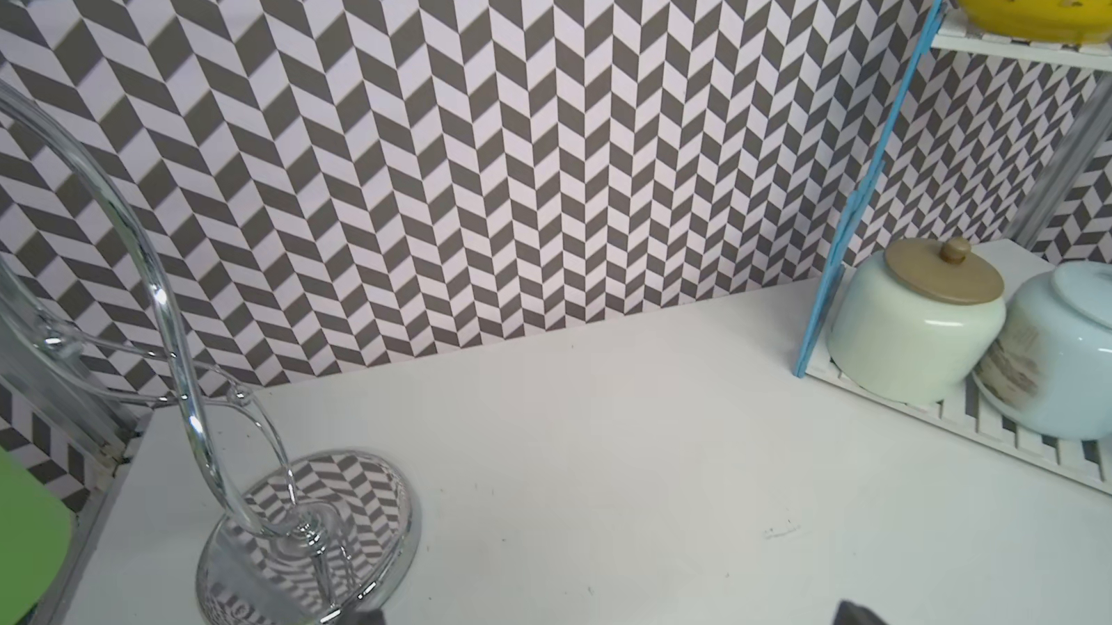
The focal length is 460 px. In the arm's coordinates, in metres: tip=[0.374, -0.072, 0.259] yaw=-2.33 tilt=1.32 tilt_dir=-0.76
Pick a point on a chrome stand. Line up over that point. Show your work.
Chrome stand: at (312, 550)
Where the gripper would land: below the image
Offset right in the image ≈ -0.199 m
Offset up in the image ≈ 0.131 m
Image right, in the arm's axes = (cos(yaw), sin(yaw)) = (cos(-2.33), sin(-2.33)) = (-0.688, -0.725)
Image up, in the arm's axes = (-sin(yaw), cos(yaw)) = (0.725, -0.688)
Move = offset right · image right + offset up · image up = -0.199 · (-0.688, -0.725) + 0.131 · (0.725, -0.688) = (0.232, 0.054) m
Goal = tip + move = (0.374, -0.072) + (0.232, 0.054) = (0.606, -0.018) m
Length of the move = √(0.232² + 0.054²) = 0.238 m
Already lined up (within 0.02 m)? 0.238 ≥ 0.02, so no
